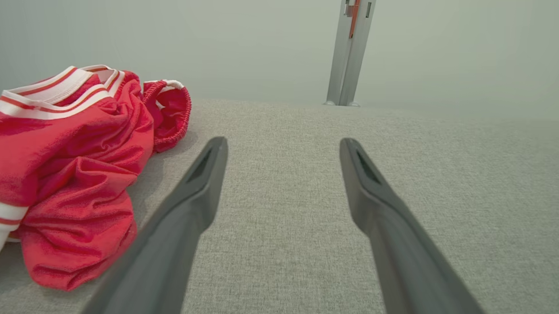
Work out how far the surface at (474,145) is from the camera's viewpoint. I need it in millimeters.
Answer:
It's about 373 mm away.
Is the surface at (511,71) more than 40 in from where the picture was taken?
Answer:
No.
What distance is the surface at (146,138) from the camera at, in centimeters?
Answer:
25.8 cm from the camera.
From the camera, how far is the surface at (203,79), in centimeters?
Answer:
Roughly 73.7 cm from the viewpoint.
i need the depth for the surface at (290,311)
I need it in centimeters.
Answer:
19.7 cm, roughly.
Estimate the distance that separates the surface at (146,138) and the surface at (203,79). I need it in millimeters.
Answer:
That's roughly 522 mm.
